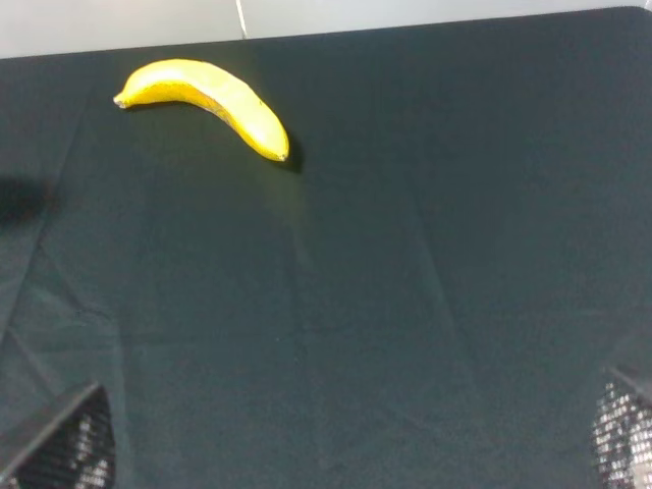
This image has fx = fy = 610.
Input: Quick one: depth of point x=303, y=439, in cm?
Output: 35.8
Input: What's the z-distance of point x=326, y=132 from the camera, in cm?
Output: 54.2
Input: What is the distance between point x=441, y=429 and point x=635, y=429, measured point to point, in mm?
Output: 262
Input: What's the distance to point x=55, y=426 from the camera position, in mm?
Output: 107
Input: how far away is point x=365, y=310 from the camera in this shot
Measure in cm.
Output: 41.5
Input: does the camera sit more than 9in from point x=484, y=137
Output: Yes.
